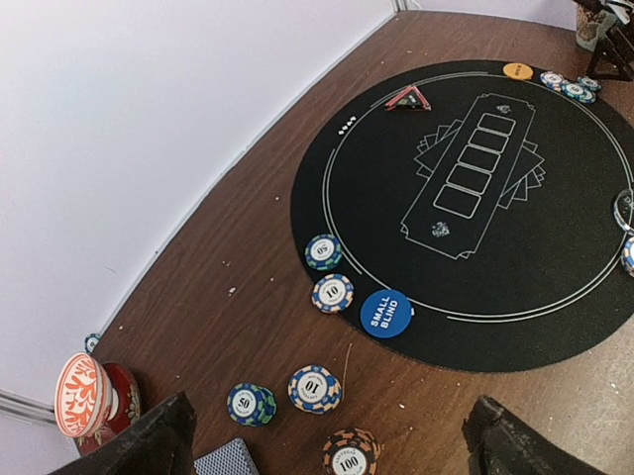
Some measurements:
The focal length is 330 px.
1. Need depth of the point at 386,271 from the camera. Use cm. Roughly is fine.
33
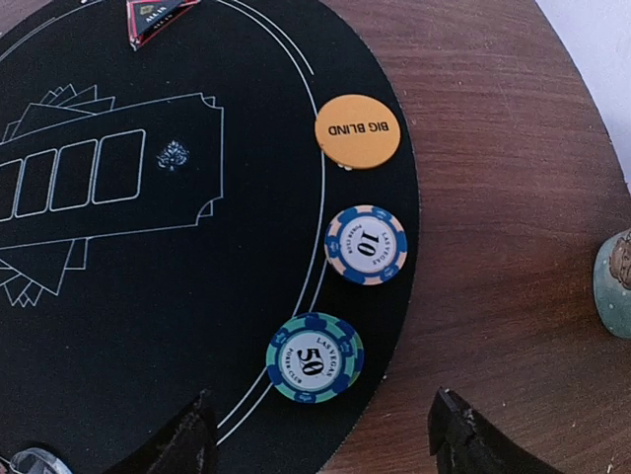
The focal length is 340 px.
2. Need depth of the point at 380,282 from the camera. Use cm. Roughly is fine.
16
